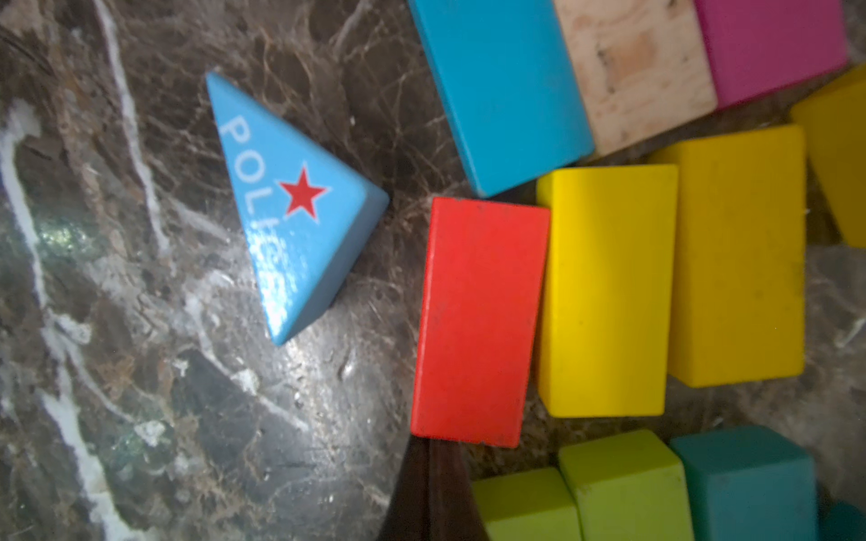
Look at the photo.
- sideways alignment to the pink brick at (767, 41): right by 75 millimeters
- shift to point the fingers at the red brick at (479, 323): right by 11 millimeters, then up by 42 millimeters
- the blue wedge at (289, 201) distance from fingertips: 77 millimeters
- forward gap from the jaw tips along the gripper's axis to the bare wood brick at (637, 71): 20 millimeters
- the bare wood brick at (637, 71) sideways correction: right by 47 millimeters
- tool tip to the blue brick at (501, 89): 95 millimeters
